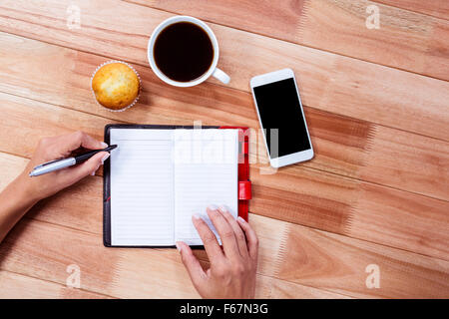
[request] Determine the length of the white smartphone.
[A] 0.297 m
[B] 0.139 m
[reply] B
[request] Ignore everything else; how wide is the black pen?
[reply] 0.011 m.
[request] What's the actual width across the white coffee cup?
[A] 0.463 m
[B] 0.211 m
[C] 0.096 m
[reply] C
